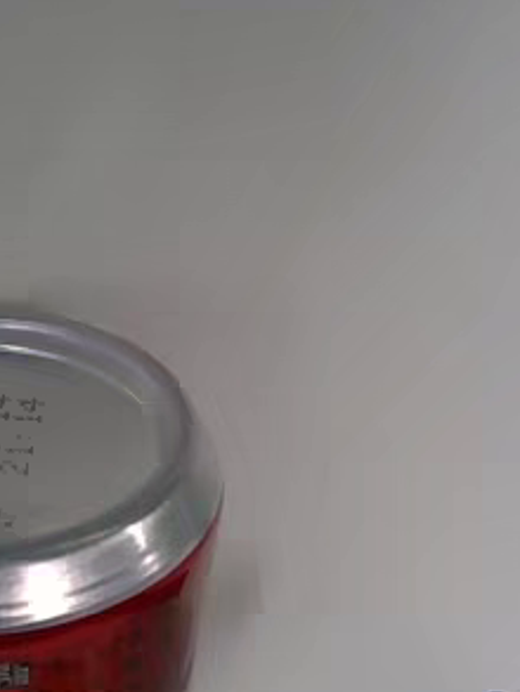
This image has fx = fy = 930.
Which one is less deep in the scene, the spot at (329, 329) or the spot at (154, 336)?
The spot at (154, 336) is the nearer one.
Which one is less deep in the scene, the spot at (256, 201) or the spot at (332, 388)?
The spot at (256, 201) is the nearer one.
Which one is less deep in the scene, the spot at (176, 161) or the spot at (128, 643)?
The spot at (128, 643) is the nearer one.
